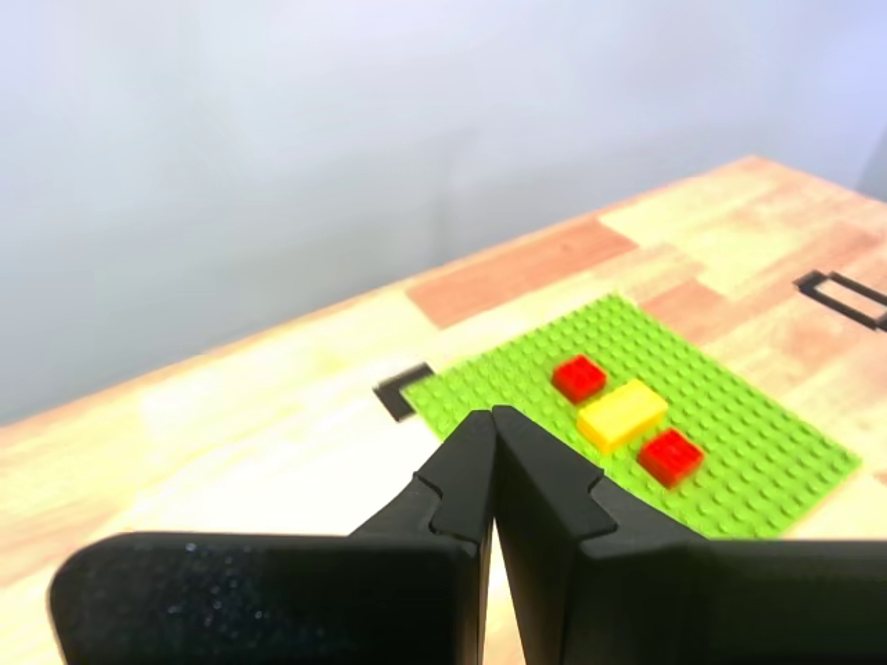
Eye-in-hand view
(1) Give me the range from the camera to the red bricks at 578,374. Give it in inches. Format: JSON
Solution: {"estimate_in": 17}
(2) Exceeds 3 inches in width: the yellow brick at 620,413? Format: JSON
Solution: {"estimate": false}
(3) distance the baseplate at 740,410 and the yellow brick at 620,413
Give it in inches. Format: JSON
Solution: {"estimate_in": 4}
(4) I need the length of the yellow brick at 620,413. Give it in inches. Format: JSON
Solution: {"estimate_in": 3}
